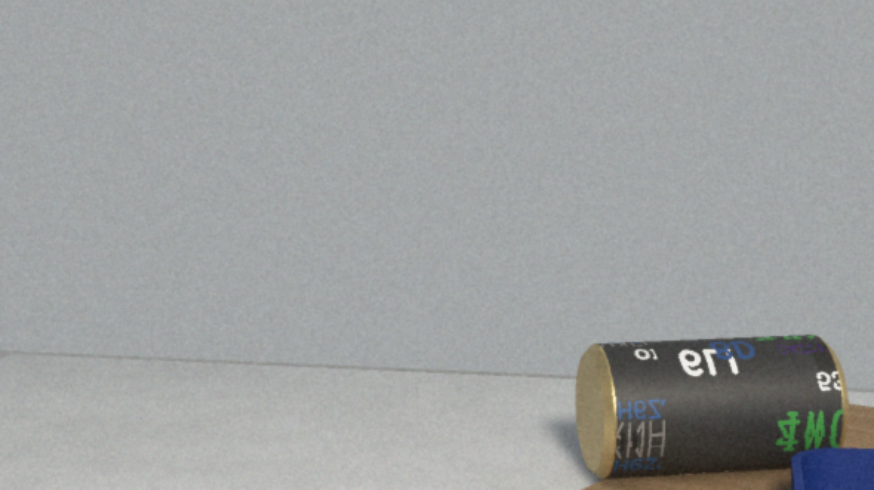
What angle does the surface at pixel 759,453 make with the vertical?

33 degrees

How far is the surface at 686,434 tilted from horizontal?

81 degrees

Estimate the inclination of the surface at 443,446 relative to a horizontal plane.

0 degrees

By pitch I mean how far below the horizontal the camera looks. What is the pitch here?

8 degrees

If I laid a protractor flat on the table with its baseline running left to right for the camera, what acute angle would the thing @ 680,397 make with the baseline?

8 degrees

